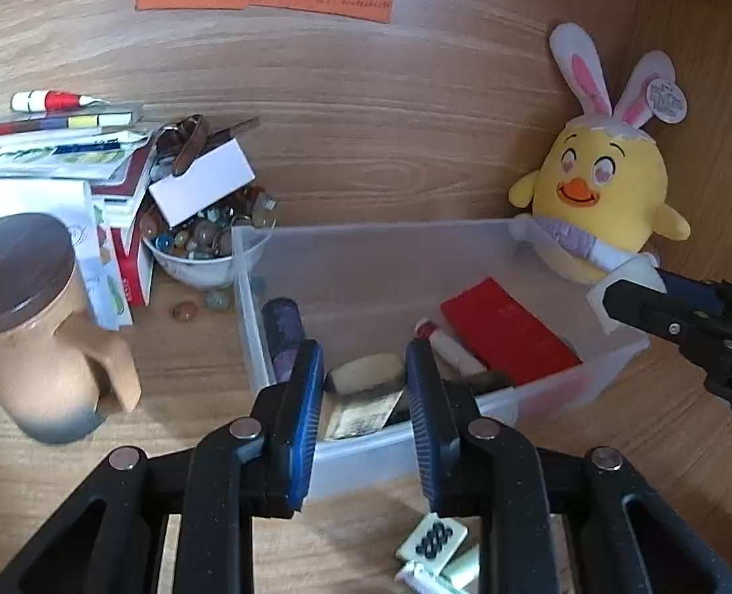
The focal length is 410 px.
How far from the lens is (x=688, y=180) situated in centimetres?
32.7

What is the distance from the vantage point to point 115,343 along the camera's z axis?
157 millimetres

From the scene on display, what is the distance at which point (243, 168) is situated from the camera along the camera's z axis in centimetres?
26.5

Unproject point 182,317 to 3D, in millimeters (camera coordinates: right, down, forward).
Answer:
(-138, 18, 284)

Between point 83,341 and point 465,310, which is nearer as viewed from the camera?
point 83,341

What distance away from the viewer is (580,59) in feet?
1.058

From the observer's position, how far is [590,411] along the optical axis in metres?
0.279

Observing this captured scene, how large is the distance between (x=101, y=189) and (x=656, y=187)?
460 mm

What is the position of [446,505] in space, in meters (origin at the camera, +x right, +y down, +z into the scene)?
(0.015, 0.041, 0.070)

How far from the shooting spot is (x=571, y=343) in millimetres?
309

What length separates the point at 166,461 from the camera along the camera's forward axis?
73mm

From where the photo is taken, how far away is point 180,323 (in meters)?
0.284

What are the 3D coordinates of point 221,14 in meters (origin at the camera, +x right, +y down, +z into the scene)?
(-0.112, -0.212, 0.240)

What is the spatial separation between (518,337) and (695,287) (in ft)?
0.471

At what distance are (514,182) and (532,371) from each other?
0.898ft

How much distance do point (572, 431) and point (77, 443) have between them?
0.335m

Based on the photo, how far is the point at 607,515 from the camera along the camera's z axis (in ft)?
0.171

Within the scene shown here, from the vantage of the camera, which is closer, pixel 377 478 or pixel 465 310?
pixel 377 478

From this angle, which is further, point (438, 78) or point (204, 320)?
point (438, 78)

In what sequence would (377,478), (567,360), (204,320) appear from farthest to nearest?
(204,320) → (567,360) → (377,478)

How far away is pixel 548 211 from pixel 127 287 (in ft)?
1.267

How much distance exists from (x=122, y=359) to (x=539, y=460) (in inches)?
6.67

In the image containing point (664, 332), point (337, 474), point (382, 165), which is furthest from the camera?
point (382, 165)
